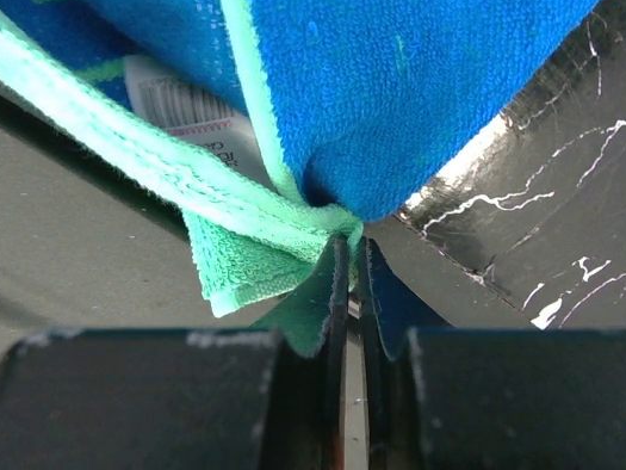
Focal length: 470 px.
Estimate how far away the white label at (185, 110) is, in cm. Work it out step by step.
Real size: about 4.0 cm
Edges: (124, 74), (260, 155)
Apparent size = sqrt((260 - 124)^2 + (155 - 74)^2) = 158 px
Distance from the camera = focal length * real size / apparent size = 470 * 4.0 / 158 = 11.9 cm
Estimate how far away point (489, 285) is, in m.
0.16
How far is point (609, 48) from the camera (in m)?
0.13
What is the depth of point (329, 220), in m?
0.13
